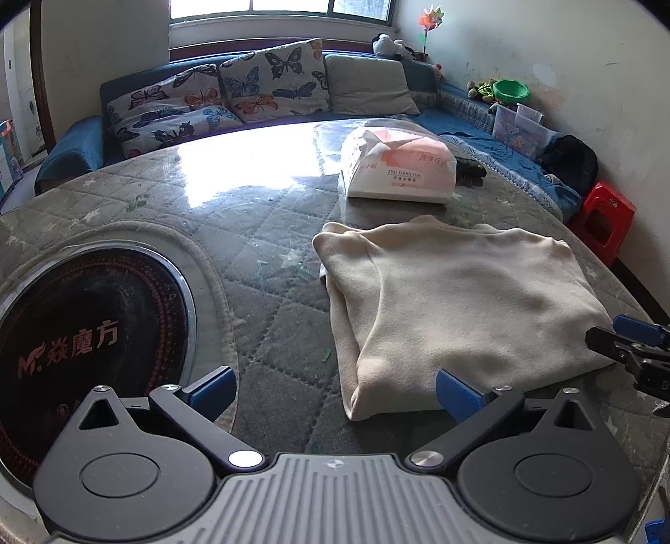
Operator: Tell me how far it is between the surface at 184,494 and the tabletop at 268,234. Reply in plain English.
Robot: Measured in 3D, the distance from the surface at 184,494 to the tabletop at 268,234 is 241 mm.
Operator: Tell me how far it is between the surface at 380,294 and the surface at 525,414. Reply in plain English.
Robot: Measured in 3D, the distance from the surface at 380,294 to the surface at 525,414 is 125 mm.
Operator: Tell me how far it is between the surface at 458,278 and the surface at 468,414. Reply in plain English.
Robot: Measured in 3D, the distance from the surface at 458,278 to the surface at 468,414 is 135 mm.
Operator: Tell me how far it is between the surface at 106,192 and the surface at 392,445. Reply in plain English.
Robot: Measured in 3D, the distance from the surface at 106,192 to the surface at 392,445 is 420 mm.
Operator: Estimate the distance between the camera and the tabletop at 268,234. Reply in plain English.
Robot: From the lens, the tabletop at 268,234 is about 266 mm away.
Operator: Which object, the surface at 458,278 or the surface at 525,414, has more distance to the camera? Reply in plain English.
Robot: Between the surface at 458,278 and the surface at 525,414, the more distant from the lens is the surface at 458,278.
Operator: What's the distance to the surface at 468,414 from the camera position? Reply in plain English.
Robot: The surface at 468,414 lies at roughly 102 mm from the camera.
